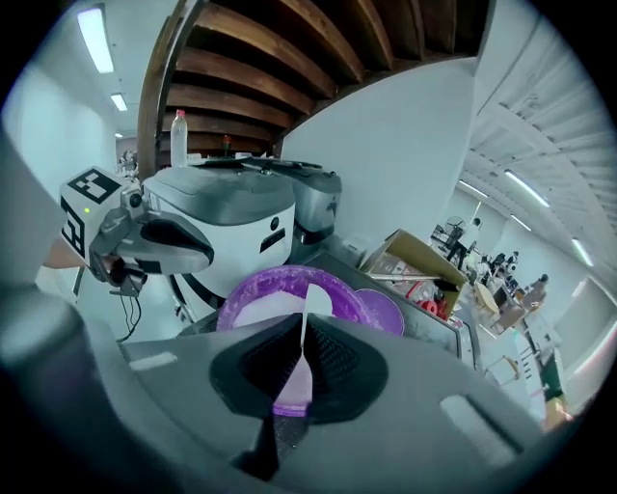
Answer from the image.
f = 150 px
what depth is the surface at (300, 158) at
1. 302 cm
2. 67 cm
3. 142 cm
4. 31 cm
Answer: 3
Is the distance from the camera to the white scoop at pixel (311, 307) greater than the distance to the surface at (368, 318)?
1. Yes
2. No
Answer: 2
From the camera, how far is the surface at (420, 236)?
1. 106 cm
2. 210 cm
Answer: 1
